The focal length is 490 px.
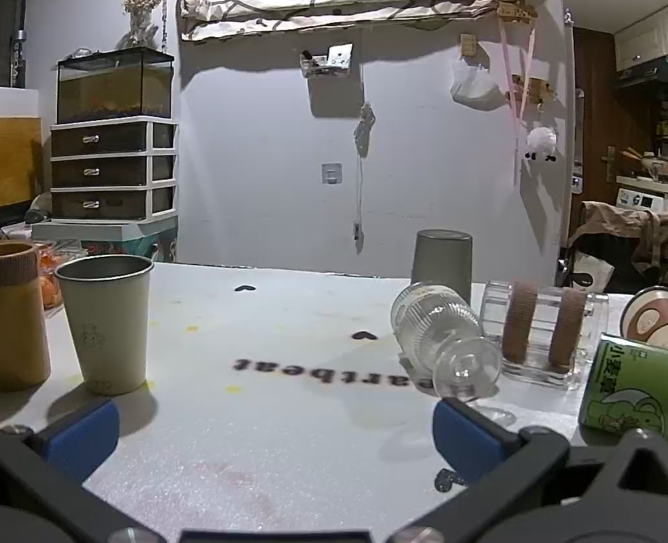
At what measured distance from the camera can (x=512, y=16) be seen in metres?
1.095

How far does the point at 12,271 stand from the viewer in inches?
12.72

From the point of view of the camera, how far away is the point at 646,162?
8.717ft

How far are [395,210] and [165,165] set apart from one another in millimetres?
649

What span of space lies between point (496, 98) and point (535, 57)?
16.9cm

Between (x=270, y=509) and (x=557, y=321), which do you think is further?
(x=557, y=321)

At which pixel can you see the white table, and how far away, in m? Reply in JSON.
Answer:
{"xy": [270, 325], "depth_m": 0.541}

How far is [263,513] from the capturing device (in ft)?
0.810

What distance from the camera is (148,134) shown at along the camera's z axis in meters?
1.168

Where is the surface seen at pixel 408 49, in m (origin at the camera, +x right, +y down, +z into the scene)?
(0.211, -0.590, 1.201)

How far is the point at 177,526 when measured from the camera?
0.746 ft

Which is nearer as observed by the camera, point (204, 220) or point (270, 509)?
point (270, 509)

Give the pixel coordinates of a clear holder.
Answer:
[541, 341]

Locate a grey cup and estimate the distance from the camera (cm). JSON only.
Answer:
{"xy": [443, 263], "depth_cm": 48.8}

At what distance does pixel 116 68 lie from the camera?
1.149m

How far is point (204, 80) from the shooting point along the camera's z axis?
1303 millimetres

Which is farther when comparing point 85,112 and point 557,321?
point 85,112

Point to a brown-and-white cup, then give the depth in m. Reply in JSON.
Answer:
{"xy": [659, 319], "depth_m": 0.395}

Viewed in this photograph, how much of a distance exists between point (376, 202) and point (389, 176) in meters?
0.083

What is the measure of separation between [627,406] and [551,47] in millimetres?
1157

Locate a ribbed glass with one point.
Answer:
(444, 338)

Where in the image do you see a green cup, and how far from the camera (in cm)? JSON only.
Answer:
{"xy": [637, 390], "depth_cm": 28.7}

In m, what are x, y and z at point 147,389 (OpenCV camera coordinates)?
(-0.154, 0.098, 0.375)
